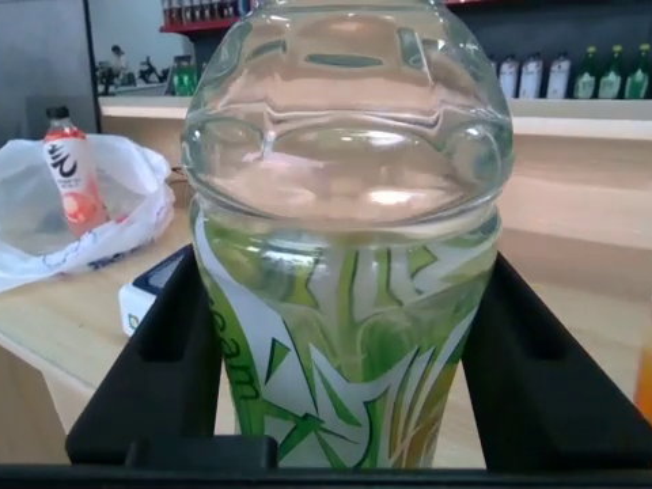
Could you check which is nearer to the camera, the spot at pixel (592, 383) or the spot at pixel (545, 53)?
The spot at pixel (592, 383) is nearer.
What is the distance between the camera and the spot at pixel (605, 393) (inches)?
3 inches from the camera.
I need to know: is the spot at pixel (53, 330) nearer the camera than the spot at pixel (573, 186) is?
Yes.
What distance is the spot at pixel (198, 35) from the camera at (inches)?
About 91 inches.
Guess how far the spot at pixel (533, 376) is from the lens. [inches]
Estimated at 3 inches.
